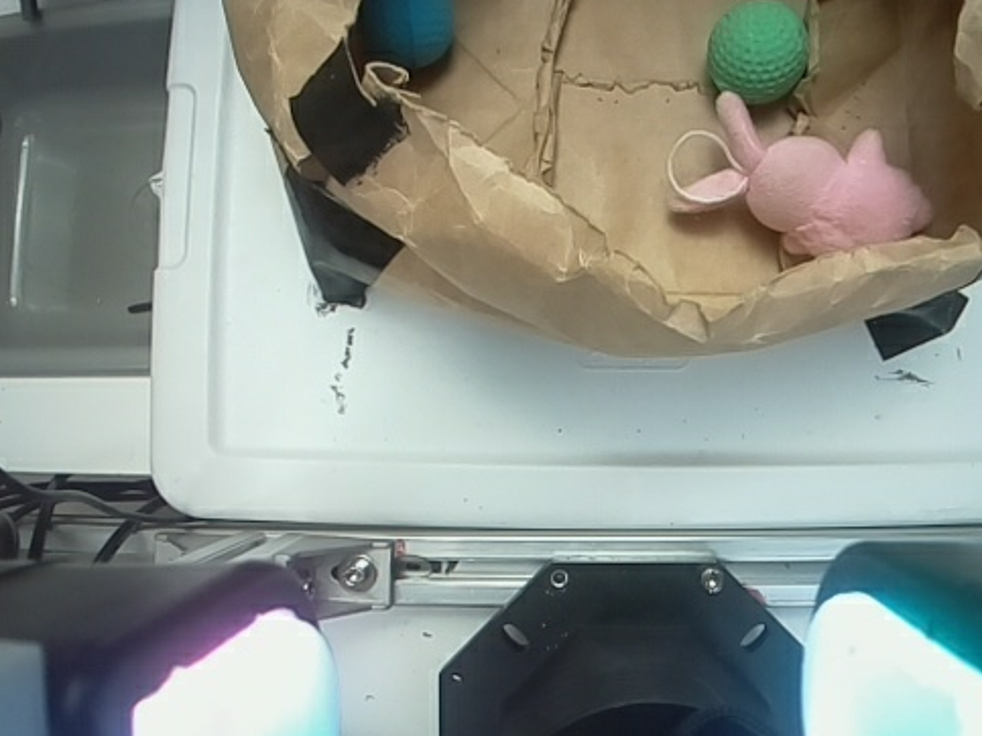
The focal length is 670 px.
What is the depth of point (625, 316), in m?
0.181
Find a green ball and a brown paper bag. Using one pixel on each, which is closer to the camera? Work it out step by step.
Green ball: pixel (761, 49), depth ≈ 26.2 cm
Brown paper bag: pixel (537, 218), depth ≈ 17.0 cm
Comparison: 17.0 < 26.2
Closer: brown paper bag
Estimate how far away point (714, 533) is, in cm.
28.2
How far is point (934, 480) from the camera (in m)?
0.279
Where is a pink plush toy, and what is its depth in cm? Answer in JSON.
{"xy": [818, 188], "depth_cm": 26.1}
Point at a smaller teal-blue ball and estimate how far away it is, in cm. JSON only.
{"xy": [409, 11], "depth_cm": 26.3}
